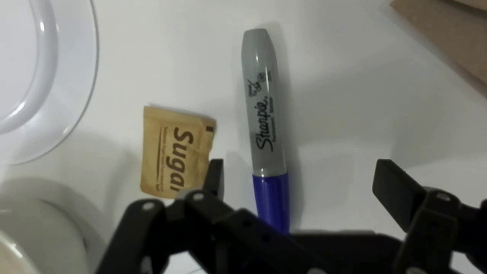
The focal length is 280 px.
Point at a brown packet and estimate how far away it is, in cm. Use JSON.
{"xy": [178, 132], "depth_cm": 17.6}
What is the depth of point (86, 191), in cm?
20.0
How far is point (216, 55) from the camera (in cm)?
16.6
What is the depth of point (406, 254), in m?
0.07
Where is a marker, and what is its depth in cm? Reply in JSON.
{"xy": [259, 62], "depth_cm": 15.1}
